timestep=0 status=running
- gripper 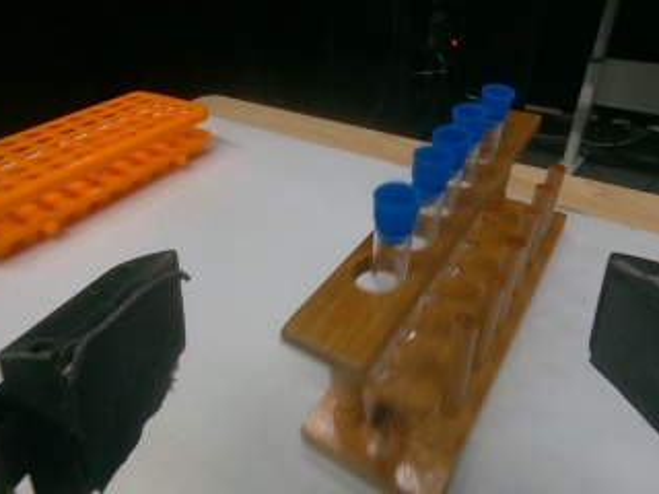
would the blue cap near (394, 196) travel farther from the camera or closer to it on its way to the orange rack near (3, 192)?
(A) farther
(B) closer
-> A
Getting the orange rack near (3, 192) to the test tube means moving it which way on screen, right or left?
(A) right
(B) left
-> A
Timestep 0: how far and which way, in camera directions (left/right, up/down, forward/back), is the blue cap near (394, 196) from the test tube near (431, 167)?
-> 15 mm to the left, then 12 mm down, then 10 mm back
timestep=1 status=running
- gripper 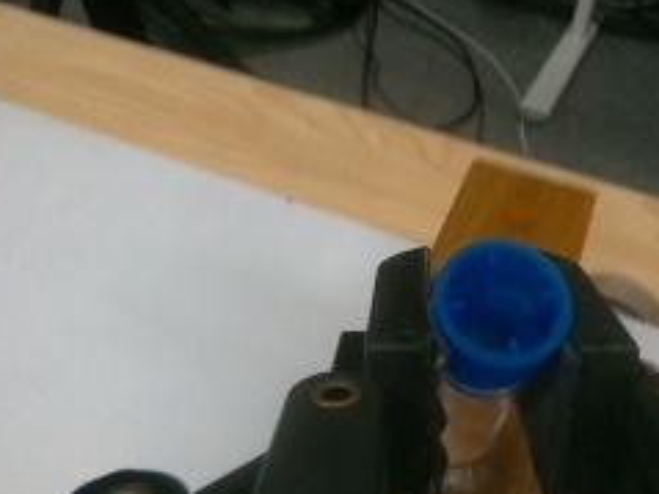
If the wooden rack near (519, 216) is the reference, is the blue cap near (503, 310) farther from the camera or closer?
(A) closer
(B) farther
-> A
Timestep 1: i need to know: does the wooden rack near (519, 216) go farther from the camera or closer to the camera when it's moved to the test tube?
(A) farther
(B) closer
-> B
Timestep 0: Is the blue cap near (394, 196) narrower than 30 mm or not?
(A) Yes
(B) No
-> A
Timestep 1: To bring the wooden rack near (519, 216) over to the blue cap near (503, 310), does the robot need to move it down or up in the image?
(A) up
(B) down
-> B
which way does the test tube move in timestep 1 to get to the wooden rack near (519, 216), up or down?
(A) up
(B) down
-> A
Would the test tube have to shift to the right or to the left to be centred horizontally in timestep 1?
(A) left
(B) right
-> A
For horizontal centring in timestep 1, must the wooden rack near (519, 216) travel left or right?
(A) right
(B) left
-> B
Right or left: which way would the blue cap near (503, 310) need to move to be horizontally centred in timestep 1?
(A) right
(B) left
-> B
